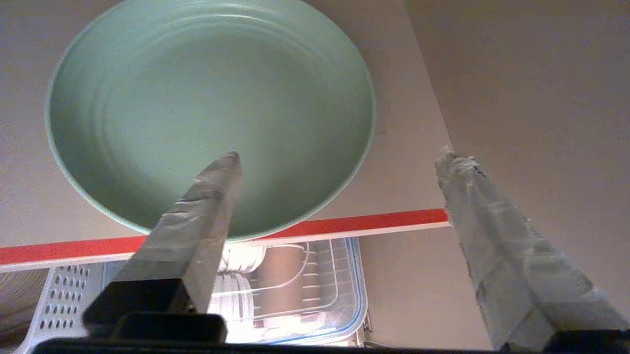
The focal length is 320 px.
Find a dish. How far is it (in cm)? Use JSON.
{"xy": [212, 108], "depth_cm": 23.3}
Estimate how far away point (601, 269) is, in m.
0.14
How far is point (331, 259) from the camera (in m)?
0.41
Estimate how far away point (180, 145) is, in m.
0.22
